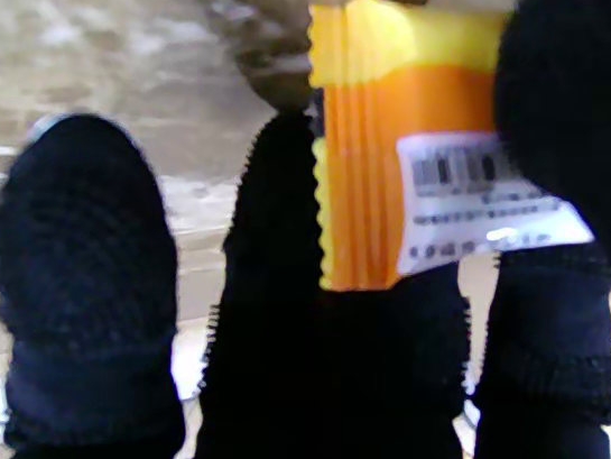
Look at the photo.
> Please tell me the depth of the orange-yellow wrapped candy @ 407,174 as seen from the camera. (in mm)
83 millimetres
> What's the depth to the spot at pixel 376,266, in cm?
8.5 centimetres
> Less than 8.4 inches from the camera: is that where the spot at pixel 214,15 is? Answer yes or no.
yes
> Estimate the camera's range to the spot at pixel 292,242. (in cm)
9.4 centimetres
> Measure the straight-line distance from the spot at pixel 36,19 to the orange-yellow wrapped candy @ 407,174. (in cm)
5.3 centimetres
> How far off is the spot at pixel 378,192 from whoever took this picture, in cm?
8.4 centimetres
